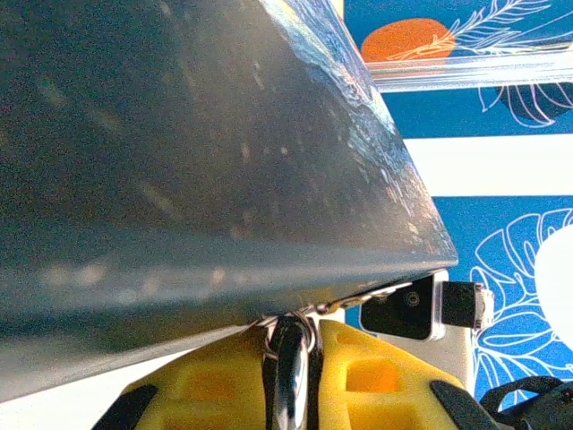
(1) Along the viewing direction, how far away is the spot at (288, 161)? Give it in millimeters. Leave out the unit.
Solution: 67
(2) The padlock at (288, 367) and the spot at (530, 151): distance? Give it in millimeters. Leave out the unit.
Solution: 725
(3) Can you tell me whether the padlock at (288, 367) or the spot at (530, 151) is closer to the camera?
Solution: padlock at (288, 367)
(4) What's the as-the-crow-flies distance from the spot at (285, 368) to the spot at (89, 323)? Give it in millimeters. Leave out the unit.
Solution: 42
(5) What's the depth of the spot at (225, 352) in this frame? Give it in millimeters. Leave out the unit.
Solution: 76
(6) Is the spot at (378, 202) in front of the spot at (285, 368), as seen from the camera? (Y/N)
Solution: N
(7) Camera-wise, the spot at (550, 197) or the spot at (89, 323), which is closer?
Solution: spot at (89, 323)
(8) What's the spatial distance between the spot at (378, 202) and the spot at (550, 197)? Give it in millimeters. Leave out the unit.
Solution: 676
